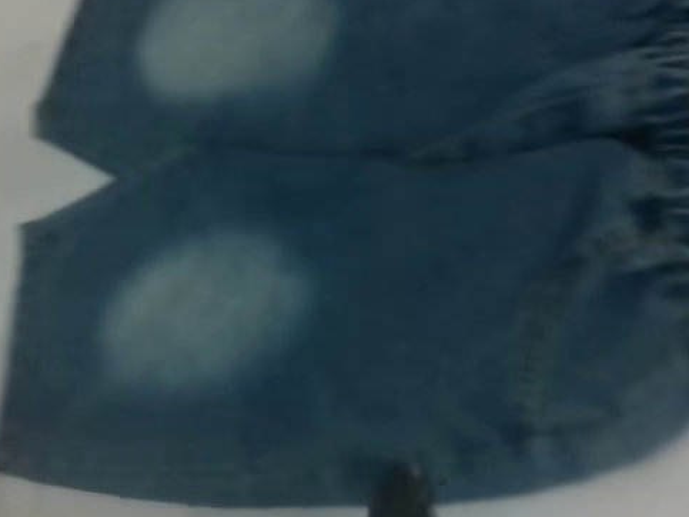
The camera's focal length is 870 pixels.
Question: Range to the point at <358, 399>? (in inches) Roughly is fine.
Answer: Maybe 18 in.

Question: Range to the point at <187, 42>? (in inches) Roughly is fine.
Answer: Maybe 24 in.

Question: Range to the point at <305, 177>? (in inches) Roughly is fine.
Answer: Maybe 21 in.

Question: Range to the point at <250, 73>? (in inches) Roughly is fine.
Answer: Maybe 23 in.

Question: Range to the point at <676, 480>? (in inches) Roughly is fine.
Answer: Maybe 15 in.

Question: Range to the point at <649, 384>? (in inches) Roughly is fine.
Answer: Maybe 15 in.

